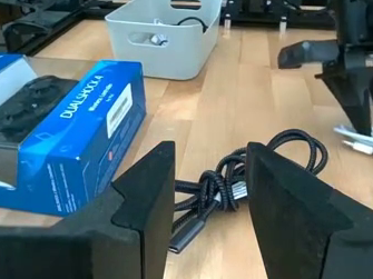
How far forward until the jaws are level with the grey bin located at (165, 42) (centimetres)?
40.1

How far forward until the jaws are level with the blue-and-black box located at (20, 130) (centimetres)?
17.9

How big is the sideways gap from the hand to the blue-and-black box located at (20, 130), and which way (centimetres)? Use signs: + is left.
+14.4

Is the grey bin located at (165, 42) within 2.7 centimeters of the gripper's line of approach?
No.

